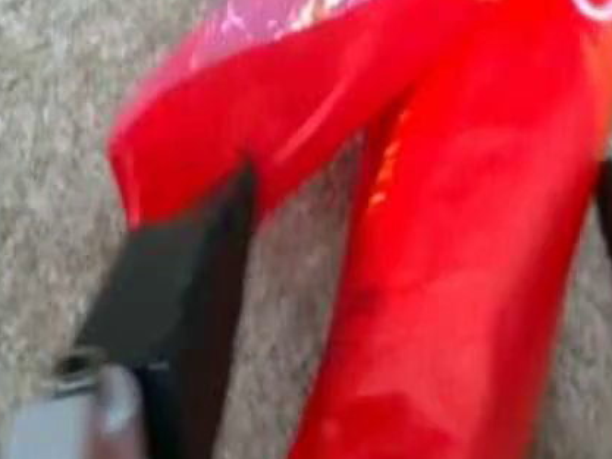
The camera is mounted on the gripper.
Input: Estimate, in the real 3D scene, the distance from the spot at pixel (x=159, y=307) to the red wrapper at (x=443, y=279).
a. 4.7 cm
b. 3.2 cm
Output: a.
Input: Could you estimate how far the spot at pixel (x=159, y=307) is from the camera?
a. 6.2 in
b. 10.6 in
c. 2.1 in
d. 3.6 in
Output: d.
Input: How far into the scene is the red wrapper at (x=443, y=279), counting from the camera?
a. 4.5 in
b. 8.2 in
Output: a.
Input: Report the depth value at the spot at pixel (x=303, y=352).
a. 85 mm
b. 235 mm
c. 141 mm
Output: c.
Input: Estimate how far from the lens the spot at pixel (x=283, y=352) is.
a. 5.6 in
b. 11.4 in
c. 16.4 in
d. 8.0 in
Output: a.
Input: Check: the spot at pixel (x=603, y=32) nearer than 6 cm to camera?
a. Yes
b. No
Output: b.
